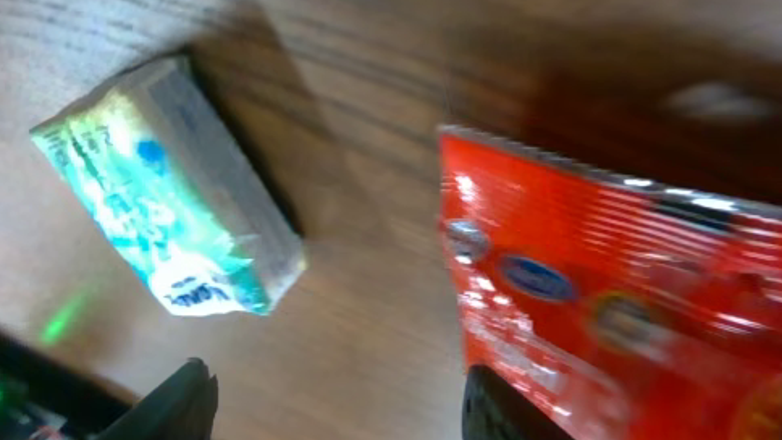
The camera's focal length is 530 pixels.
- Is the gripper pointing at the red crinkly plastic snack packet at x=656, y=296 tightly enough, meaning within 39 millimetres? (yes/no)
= no
